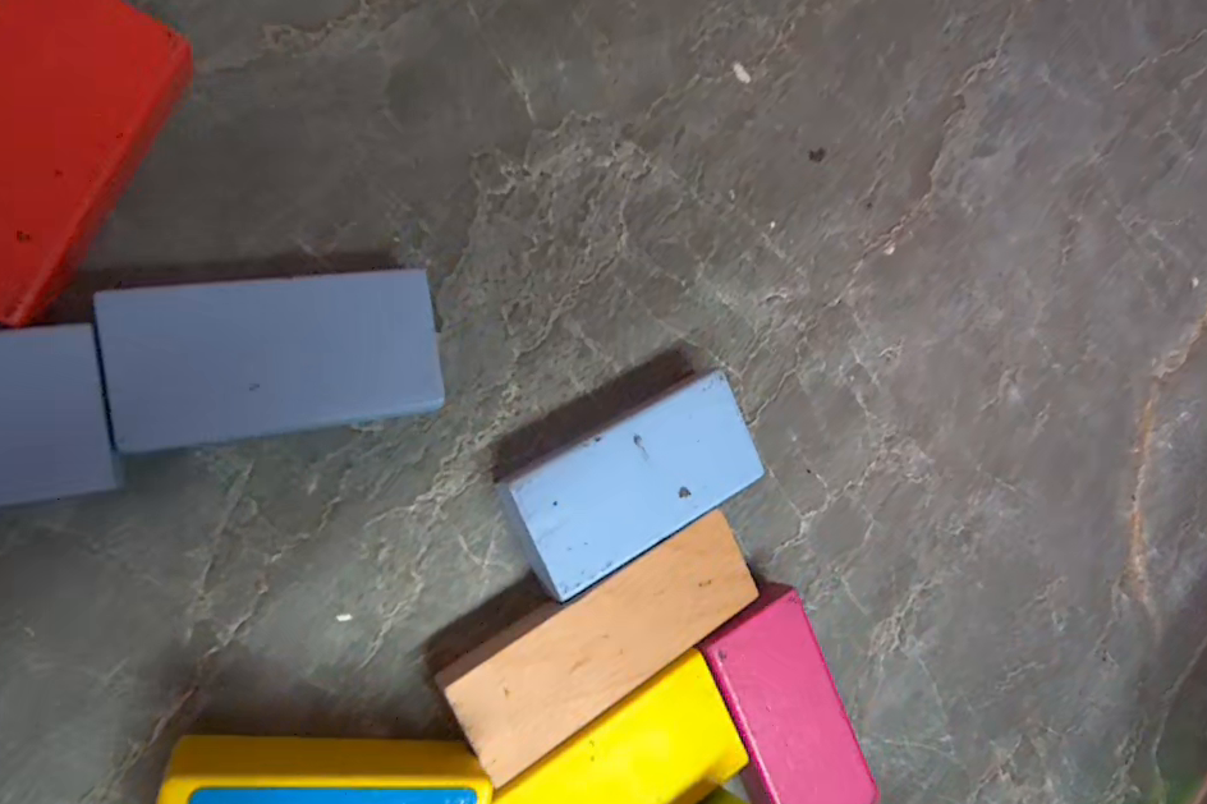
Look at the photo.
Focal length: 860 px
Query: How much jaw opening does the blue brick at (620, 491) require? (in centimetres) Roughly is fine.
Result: Around 3 centimetres.
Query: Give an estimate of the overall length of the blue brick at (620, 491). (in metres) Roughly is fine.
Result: Around 0.06 metres.
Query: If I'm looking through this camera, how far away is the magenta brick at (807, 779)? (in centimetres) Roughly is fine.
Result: Around 22 centimetres.
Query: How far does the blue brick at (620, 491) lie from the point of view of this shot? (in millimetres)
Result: Around 200 millimetres.
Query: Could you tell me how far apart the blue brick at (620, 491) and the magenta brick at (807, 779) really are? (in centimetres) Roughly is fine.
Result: Around 8 centimetres.
